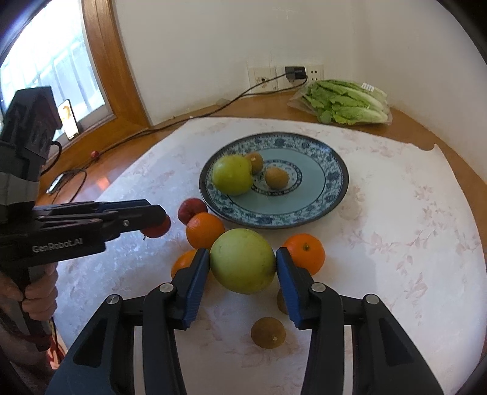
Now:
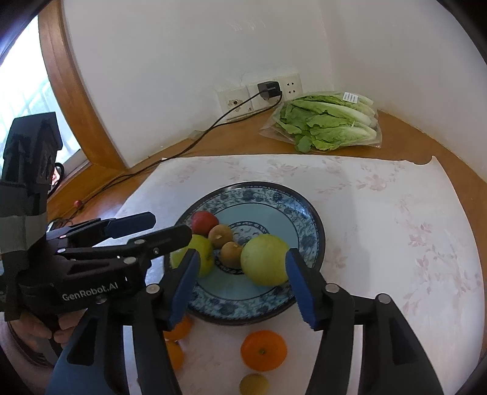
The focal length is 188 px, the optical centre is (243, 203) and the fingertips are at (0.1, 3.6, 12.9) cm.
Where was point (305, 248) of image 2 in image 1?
[331, 180]
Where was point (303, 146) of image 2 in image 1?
[324, 118]
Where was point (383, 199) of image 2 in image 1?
[392, 162]
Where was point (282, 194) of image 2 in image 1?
[309, 143]
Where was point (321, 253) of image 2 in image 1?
[345, 183]
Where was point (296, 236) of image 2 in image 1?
[322, 173]
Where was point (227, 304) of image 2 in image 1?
[263, 217]
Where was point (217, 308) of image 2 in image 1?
[254, 220]
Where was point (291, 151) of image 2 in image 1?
[313, 121]
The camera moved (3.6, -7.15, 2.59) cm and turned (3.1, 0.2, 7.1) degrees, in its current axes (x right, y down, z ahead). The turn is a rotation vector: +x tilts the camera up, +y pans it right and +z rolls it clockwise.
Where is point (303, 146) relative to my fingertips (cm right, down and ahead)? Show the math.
Match in image 1: (324, 118)
Lens distortion: too large to triangulate
Depth by eye ≈ 30.5 cm
Right of the camera ≈ 10.3 cm
Down from the camera ≈ -9.8 cm
From the fingertips = (right, down, depth) - fingertips = (10.3, -9.8, 30.5) - (0.1, 3.6, 12.9) = (10.2, -13.4, 17.6) cm
Is that point where the fingertips would close? no
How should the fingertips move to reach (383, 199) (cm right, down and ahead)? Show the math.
Match in image 1: (392, 162)
Lens distortion: too large to triangulate
Depth by eye ≈ 19.3 cm
Right of the camera ≈ 18.1 cm
Down from the camera ≈ -0.5 cm
From the fingertips = (right, down, depth) - fingertips = (18.1, -0.5, 19.3) - (0.1, 3.6, 12.9) = (18.0, -4.1, 6.4) cm
Is that point where the fingertips would close? no
